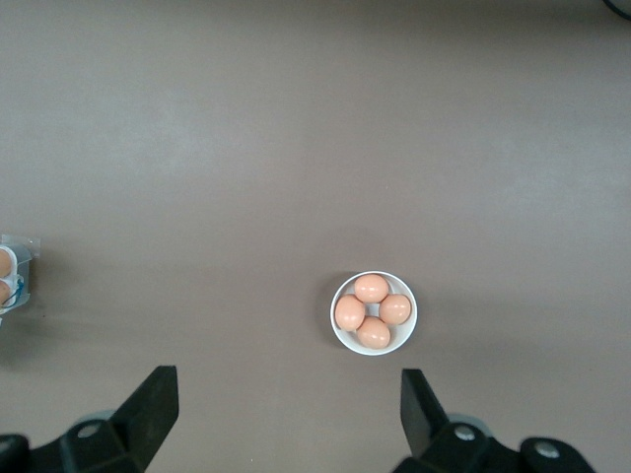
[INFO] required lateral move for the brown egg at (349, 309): Right
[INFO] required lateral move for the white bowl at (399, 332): Right
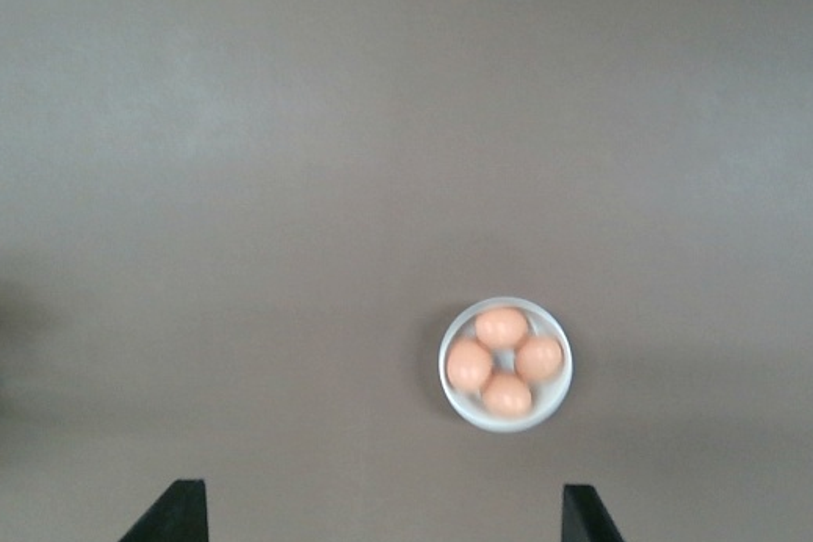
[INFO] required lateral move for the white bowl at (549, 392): Right
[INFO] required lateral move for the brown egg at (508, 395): Right
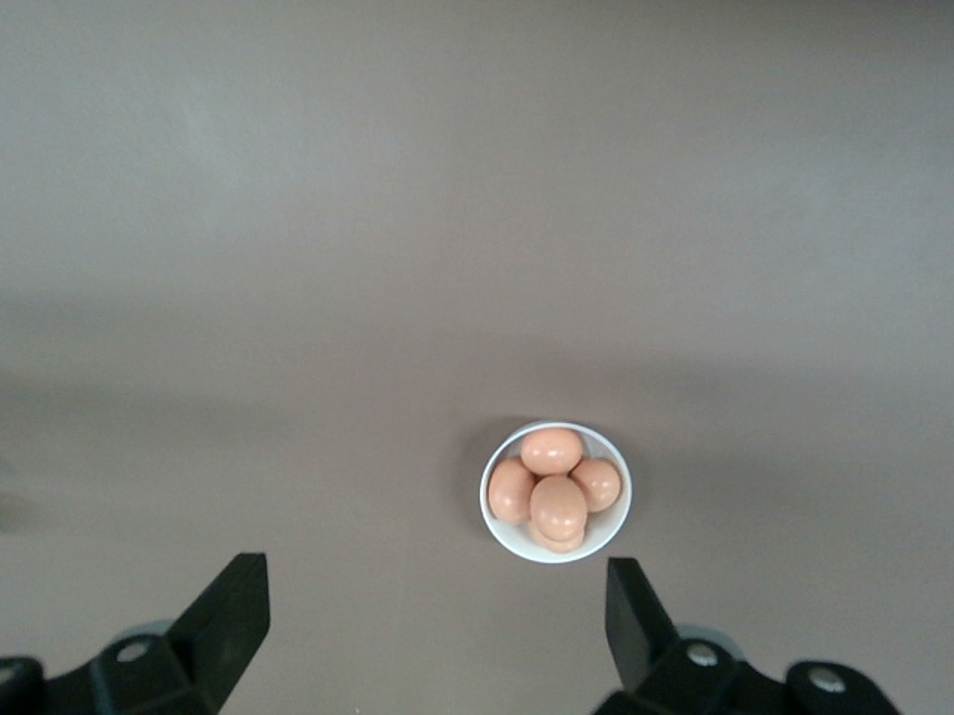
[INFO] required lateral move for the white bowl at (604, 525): Right
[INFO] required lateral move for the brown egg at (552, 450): Right
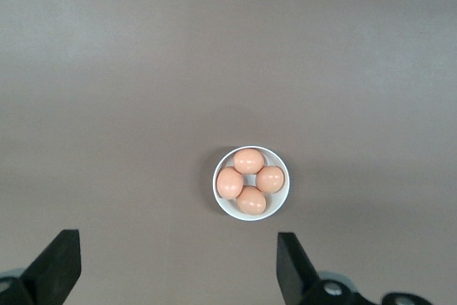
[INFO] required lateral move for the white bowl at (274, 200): Right
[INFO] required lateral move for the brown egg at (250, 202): Right
